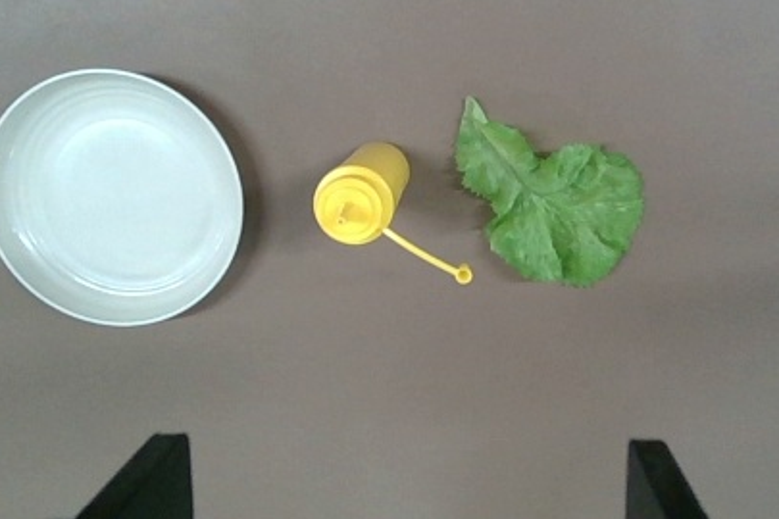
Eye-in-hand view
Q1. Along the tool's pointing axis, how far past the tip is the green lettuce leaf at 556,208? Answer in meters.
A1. 0.40 meters

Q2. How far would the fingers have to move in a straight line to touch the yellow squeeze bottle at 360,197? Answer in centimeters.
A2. 27 centimeters

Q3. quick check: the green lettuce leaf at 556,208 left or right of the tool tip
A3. right

